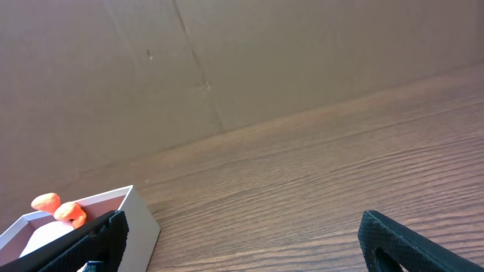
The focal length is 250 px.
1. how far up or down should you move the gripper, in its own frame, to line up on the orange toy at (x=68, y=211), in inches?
down: 6.6 in
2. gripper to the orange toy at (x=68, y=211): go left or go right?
left
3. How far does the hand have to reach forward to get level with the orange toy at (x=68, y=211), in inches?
7.5 in
